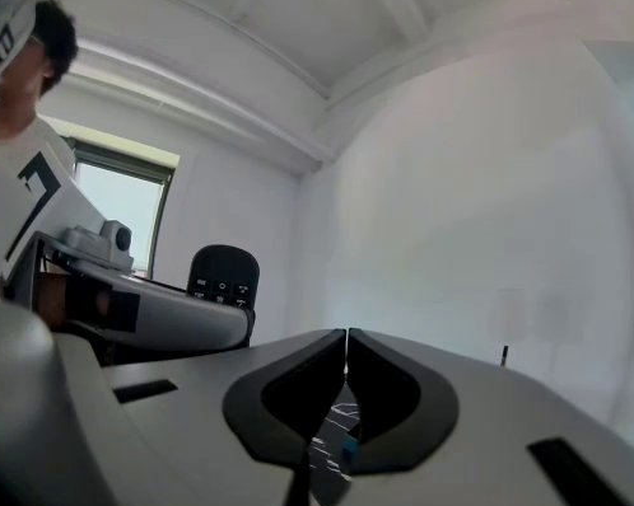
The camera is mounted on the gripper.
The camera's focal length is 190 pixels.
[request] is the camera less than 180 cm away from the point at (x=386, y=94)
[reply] yes
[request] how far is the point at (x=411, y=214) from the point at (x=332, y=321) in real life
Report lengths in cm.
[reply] approximately 85.2 cm
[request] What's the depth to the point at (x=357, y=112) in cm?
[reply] approximately 129.3 cm
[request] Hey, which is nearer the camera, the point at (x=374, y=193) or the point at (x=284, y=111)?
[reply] the point at (x=374, y=193)
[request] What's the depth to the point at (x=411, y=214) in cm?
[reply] approximately 90.5 cm
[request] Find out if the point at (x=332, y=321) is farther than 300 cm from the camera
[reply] no
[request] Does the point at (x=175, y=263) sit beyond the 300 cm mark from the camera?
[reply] no
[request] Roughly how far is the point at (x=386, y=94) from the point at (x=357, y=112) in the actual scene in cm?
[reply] approximately 28.0 cm
